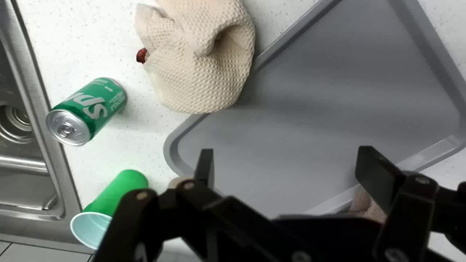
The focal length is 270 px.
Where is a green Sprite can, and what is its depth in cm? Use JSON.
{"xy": [80, 115], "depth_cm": 31.9}
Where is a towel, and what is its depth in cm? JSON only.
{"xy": [196, 33], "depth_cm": 29.1}
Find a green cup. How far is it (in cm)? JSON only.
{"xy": [89, 223], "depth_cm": 43.4}
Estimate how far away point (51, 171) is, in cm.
51.3
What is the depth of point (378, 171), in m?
0.134
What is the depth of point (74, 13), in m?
0.356
